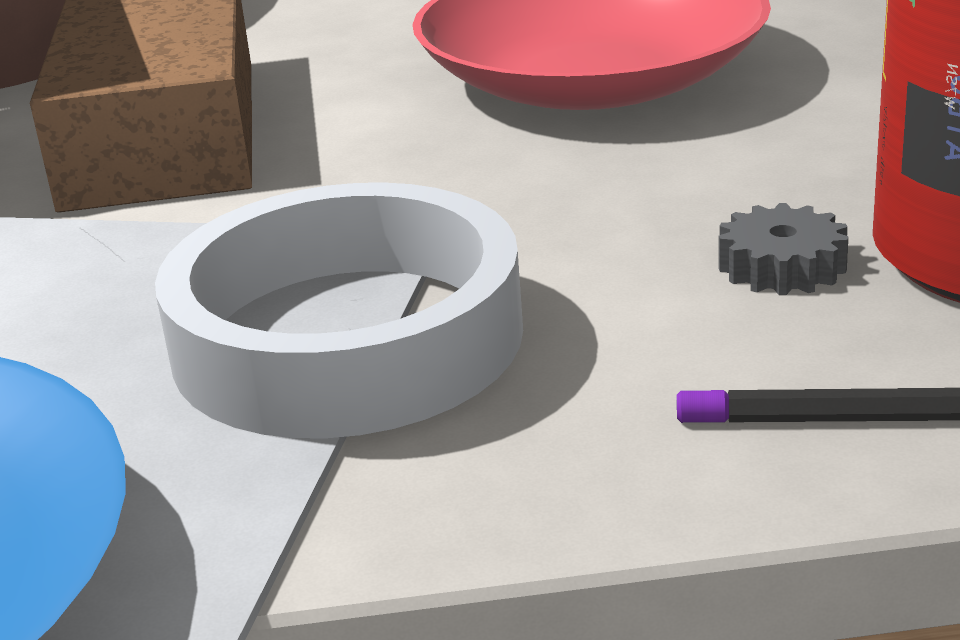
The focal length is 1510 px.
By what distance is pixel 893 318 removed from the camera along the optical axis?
1.300ft

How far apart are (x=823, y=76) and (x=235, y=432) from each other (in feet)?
0.925

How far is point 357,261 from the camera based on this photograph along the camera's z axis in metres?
0.434

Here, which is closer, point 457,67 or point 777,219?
point 777,219

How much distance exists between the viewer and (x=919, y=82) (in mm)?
378

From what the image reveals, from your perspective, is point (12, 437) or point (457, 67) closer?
point (12, 437)

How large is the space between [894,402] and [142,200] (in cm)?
25.8

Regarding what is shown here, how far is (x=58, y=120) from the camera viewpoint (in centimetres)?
47.8

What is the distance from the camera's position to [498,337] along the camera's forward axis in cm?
37.6

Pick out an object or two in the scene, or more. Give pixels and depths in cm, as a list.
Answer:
- gear [783, 248]: 41.2 cm
- box [145, 102]: 47.9 cm

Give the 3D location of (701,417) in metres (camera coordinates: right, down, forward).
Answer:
(0.052, 0.023, 0.357)

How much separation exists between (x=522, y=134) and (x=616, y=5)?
0.343 feet

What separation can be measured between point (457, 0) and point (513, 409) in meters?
0.256

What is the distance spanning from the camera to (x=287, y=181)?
502mm

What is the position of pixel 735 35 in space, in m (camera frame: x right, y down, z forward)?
(0.093, -0.103, 0.550)

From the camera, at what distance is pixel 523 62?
57.1 cm

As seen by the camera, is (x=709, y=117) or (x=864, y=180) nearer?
(x=864, y=180)

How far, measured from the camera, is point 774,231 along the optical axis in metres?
0.425
